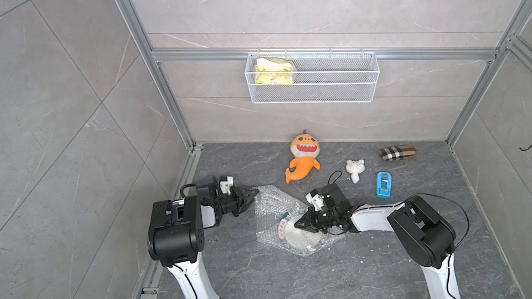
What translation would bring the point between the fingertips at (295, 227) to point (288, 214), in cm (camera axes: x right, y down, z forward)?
-2.3, -4.3, 0.8
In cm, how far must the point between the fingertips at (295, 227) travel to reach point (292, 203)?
8.2
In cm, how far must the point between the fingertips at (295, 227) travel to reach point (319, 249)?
11.7
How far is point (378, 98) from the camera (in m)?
1.077
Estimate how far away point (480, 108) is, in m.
1.079
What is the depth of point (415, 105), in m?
1.113
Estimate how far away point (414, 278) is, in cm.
85.7
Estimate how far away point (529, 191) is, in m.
0.854
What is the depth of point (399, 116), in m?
1.156
